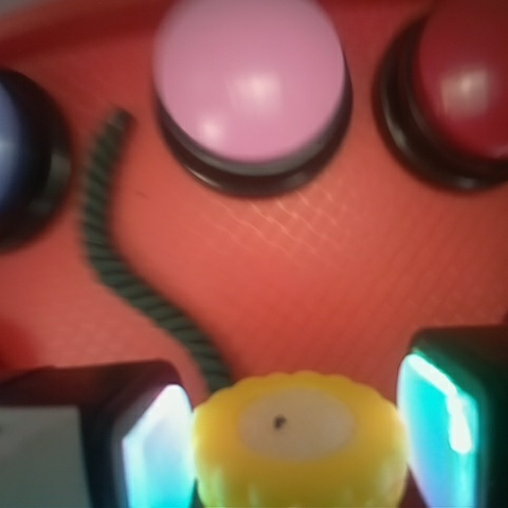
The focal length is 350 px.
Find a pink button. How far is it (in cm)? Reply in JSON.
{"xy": [251, 79], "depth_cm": 12.0}
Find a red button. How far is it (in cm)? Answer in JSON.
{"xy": [482, 79], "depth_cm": 12.0}
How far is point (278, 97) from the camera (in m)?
0.122
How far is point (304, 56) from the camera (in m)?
0.122
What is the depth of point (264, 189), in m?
0.149
